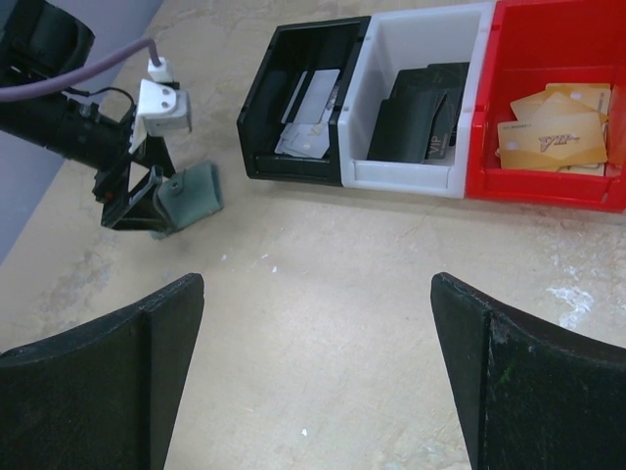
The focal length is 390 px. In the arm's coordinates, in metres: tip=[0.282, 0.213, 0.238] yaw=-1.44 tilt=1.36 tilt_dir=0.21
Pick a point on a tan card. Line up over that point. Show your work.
Tan card: pixel (565, 141)
Where the gripper would land: (413, 362)
Error right in the picture ≈ 0.163 m
Error up in the picture ≈ 0.183 m
Picture right, in the arm's axes = (cos(yaw), sin(yaw)) = (cos(-1.44), sin(-1.44)) = (0.130, -0.991)
Picture up, in the arm's axes = (-sin(yaw), cos(yaw)) = (0.991, 0.130)
Move = error right × picture right + error up × picture up = 0.163 × (0.130, -0.991) + 0.183 × (0.991, 0.130) = (0.203, -0.138) m
Goal = tip + move = (0.282, 0.213) + (0.203, -0.138) = (0.485, 0.075) m
Distance to move = √(0.203² + (-0.138)²) = 0.245 m
Lined up already (within 0.02 m)? 0.245 ≥ 0.02, so no
